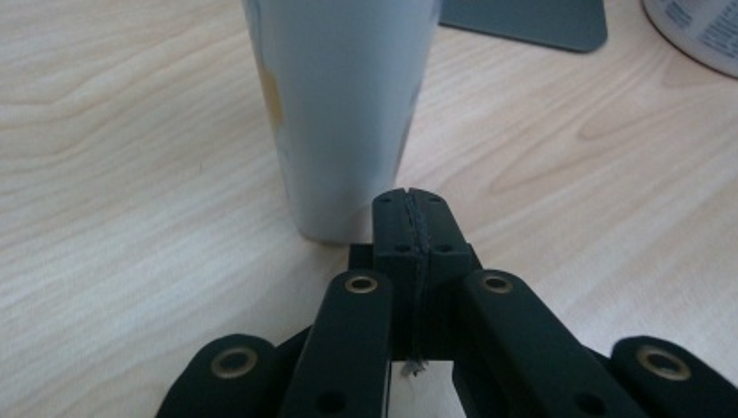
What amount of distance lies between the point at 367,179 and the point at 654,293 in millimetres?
110

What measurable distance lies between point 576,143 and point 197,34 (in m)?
0.17

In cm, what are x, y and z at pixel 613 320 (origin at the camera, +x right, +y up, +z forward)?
(7.8, -3.5, 12.2)

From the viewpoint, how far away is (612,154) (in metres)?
0.15

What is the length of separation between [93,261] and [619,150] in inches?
7.53

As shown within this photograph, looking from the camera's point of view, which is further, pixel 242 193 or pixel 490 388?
pixel 242 193

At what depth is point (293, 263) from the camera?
0.397 feet

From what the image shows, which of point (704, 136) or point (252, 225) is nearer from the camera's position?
point (252, 225)

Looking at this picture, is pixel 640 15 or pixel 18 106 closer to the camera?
pixel 18 106

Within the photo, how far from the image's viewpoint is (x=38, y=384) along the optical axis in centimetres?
10.0

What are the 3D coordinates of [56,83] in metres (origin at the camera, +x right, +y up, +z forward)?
(-0.122, 0.049, 0.150)

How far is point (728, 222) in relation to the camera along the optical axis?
0.467 ft

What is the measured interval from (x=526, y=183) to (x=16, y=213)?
173 millimetres

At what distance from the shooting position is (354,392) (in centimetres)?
5.0

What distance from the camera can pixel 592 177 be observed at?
0.15 m

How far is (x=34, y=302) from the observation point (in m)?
0.11

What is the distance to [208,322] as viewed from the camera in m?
0.11

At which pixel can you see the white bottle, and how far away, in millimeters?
(340, 104), 76 millimeters
